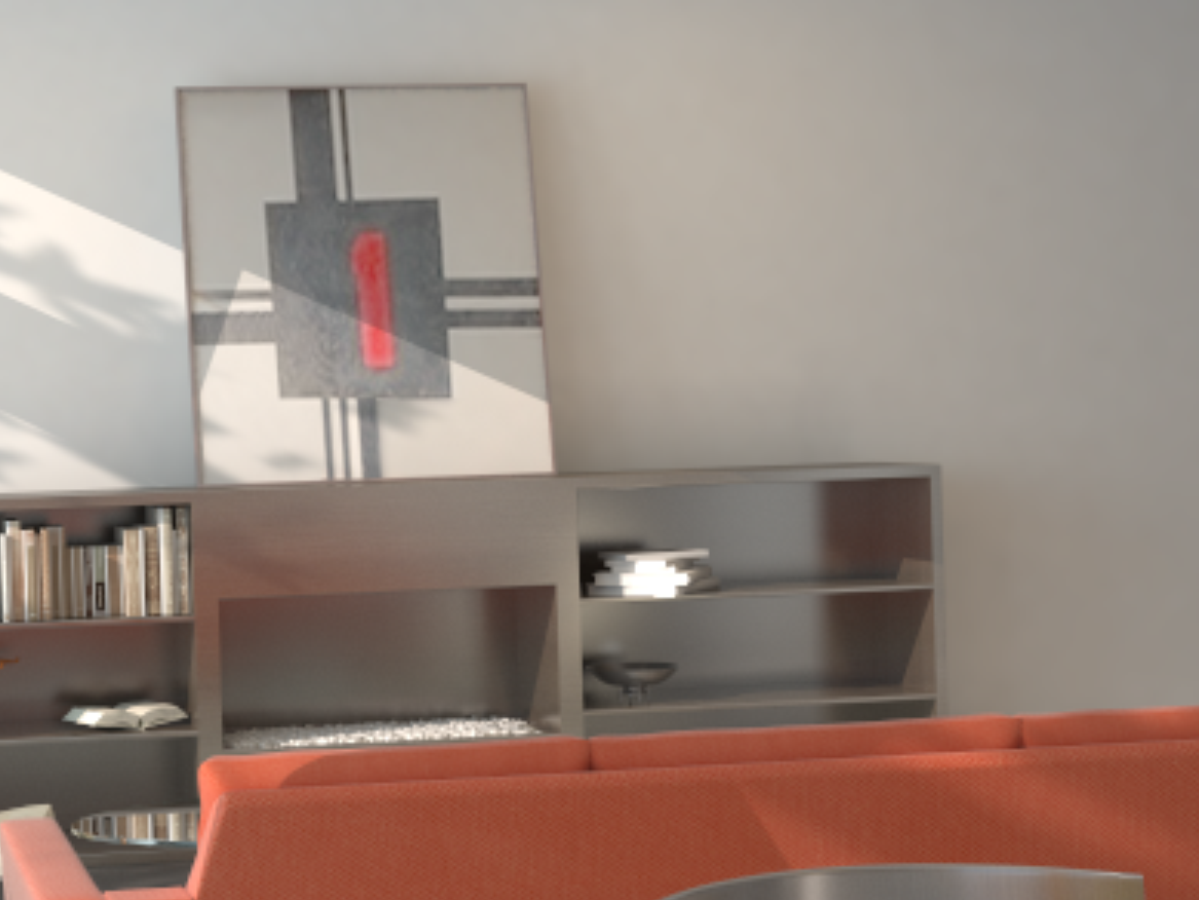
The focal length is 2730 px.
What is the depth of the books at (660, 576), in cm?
904.9
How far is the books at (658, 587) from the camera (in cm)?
904.9
